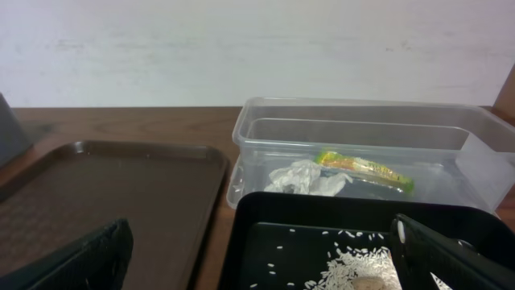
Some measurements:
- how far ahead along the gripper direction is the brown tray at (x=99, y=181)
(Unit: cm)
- Approx. 24.9 cm.
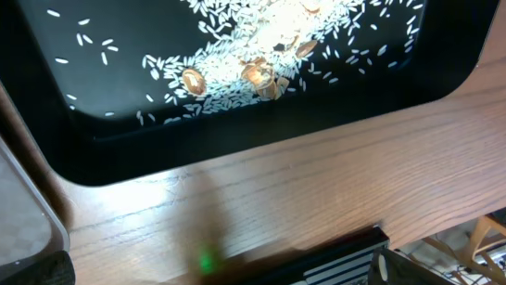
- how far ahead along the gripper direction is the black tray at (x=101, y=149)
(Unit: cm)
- Approx. 11.6 cm.
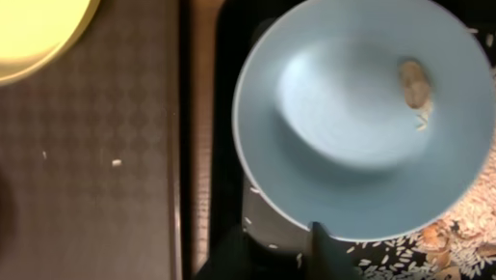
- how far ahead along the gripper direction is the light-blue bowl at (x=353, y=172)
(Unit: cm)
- Approx. 9.5 cm.
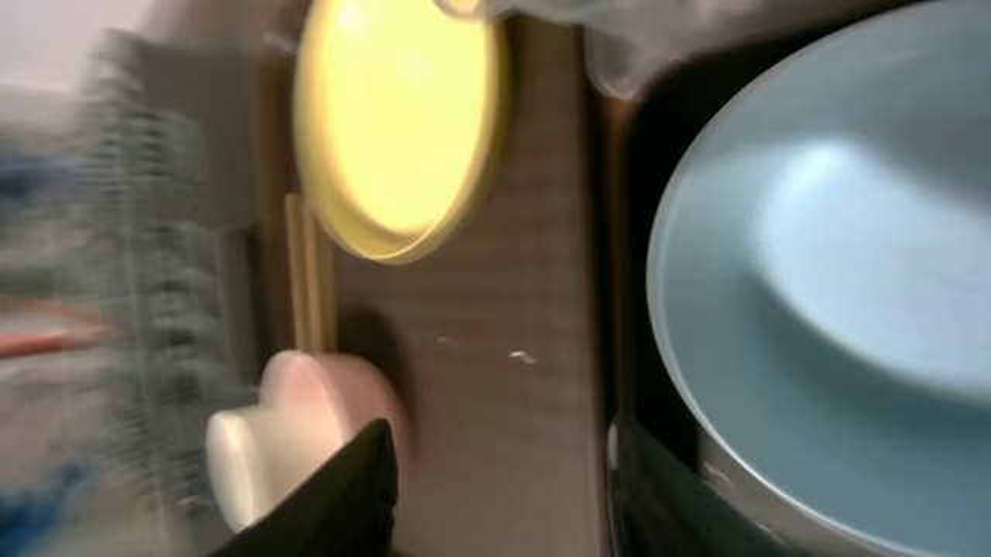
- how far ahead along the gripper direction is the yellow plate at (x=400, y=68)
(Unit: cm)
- Approx. 24.2 cm.
